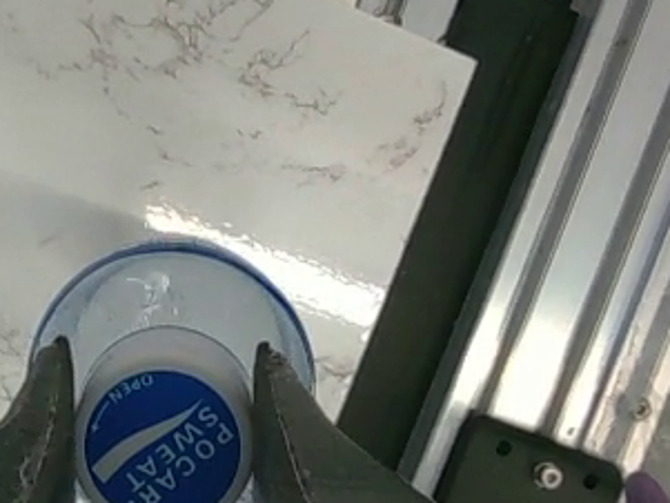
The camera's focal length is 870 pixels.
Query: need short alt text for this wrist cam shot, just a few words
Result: Top-down view of gripper fingers around a Pocari Sweat bottle
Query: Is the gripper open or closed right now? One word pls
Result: Open
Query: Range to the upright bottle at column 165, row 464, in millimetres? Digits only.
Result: 128
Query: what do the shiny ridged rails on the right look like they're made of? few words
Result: Bare metal, likely aluminum
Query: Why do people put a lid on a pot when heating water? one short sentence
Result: It traps heat so the water boils faster.
